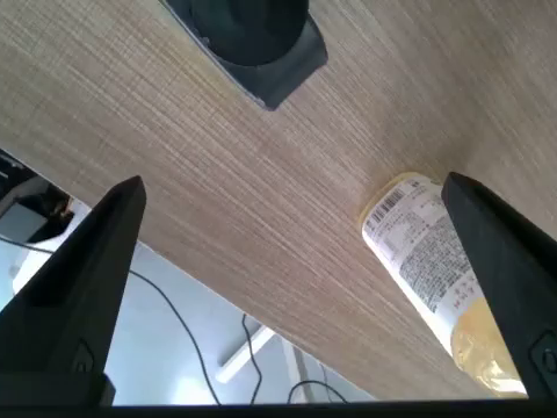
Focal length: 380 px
pixel (x=62, y=134) further than 40 centimetres from cam
(yes/no) No.
Estimate the camera's range to pixel (x=374, y=131). Answer in cm. Its depth is about 24.3 centimetres.
Determine the distance from pixel (x=62, y=134) to pixel (x=108, y=17). Answer in cm. 7.1 centimetres or so.
Tell me how far into the scene pixel (x=421, y=105) sits, measured from the camera. Answer in cm. It's roughly 24.1 centimetres from the lens.
From where the camera stands, is pixel (x=189, y=289) or pixel (x=108, y=17) closer? Pixel (x=108, y=17).
